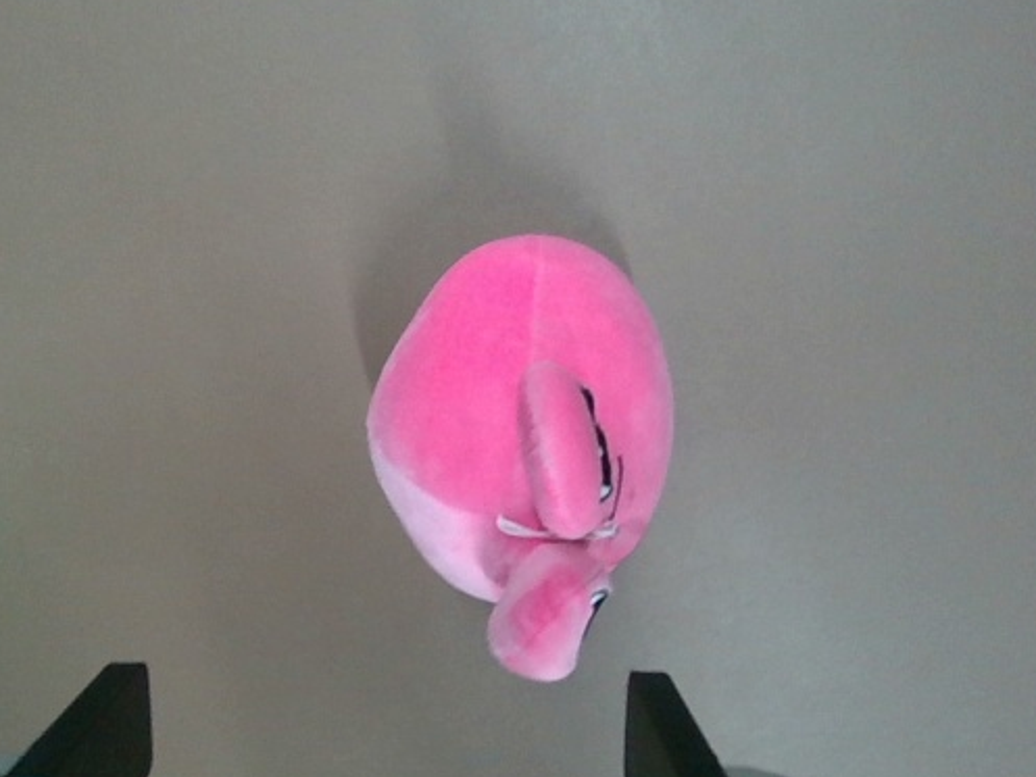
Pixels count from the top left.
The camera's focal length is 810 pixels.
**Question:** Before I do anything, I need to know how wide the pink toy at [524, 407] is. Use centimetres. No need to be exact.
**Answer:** Around 14 cm.

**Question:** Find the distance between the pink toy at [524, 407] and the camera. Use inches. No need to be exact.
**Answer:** Around 11 in.

